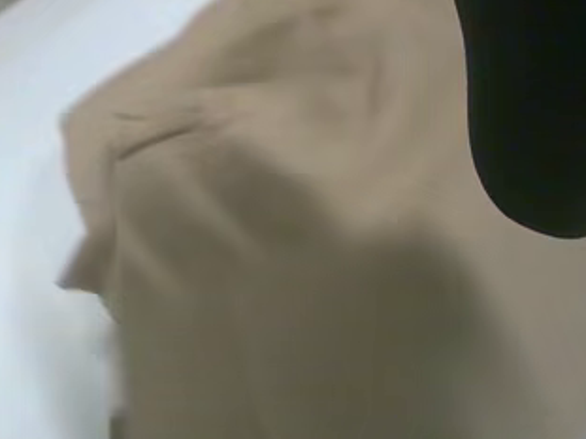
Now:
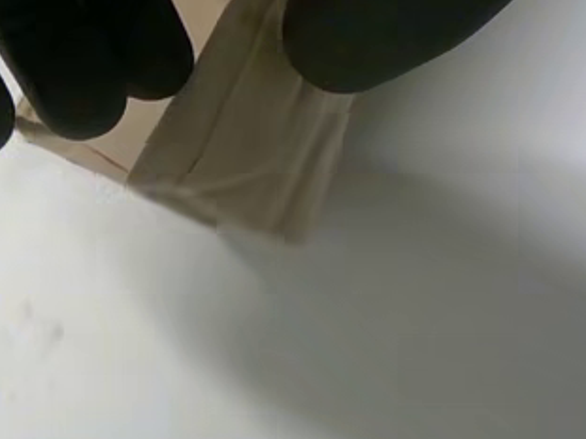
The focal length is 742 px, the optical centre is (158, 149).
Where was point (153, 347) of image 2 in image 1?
out of view
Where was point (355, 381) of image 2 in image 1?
out of view
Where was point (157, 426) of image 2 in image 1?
out of view
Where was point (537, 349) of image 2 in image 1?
out of view
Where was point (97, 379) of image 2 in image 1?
out of view
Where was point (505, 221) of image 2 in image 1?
out of view
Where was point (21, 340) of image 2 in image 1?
out of view
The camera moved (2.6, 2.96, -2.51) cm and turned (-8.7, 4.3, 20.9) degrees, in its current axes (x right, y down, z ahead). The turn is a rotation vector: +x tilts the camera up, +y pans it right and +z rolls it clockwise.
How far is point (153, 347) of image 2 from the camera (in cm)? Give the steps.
Same point in image 1: out of view, so can't triangulate
Estimated depth ≈ 24.6 cm
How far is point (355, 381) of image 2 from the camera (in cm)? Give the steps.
Same point in image 1: out of view, so can't triangulate
Estimated depth ≈ 19.8 cm
